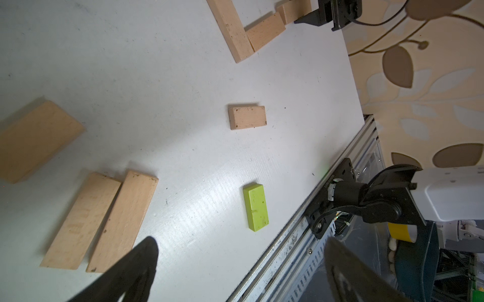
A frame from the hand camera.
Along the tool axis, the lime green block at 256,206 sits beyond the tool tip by 5 in.
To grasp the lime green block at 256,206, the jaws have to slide right.
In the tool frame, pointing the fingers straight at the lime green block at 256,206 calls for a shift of 1 in right and 4 in down.
